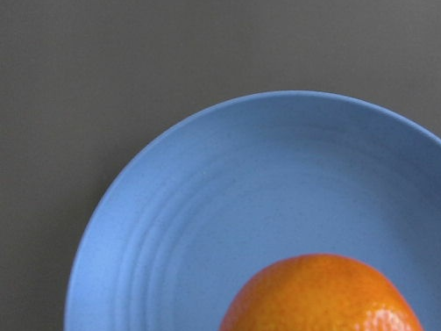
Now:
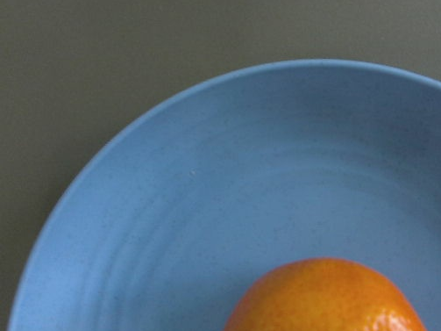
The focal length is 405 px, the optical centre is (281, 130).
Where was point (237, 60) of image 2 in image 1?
[239, 85]
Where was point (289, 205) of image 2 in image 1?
[277, 199]
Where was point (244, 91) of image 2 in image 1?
[240, 113]
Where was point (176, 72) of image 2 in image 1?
[193, 94]
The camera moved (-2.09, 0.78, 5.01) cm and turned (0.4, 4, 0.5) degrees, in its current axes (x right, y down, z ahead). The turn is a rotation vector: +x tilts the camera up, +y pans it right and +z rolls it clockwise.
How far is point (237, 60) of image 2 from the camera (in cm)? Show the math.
Match in image 1: (239, 85)
Lens distortion: small
Without the rotation = (239, 85) rotated by (-0.4, -4, -0.5) degrees = (210, 88)
Parallax in y = 88 − 60 = 28 px
Pixels from centre = 88 − 130 = -42 px
Depth = (focal length × move down − pixels from centre × move ahead) / parallax = (405 × 0.78 − (-42) × 5.01) / 28 = (315.9 − (-210.42)) / 28 = 526.32 / 28 = 18.8 cm
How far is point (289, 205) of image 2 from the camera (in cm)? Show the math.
Match in image 1: (277, 199)
Lens distortion: small
Without the rotation = (277, 199) rotated by (-0.4, -4, -0.5) degrees = (249, 202)
Parallax in x = 249 − 289 = -40 px
Pixels from centre = 249 − 281 = -32 px
Depth = (focal length × move right − pixels from centre × move ahead) / parallax = (405 × (-2.09) − (-32) × 5.01) / (-40) = (-846.45 − (-160.32)) / (-40) = -686.13 / (-40) = 17.2 cm
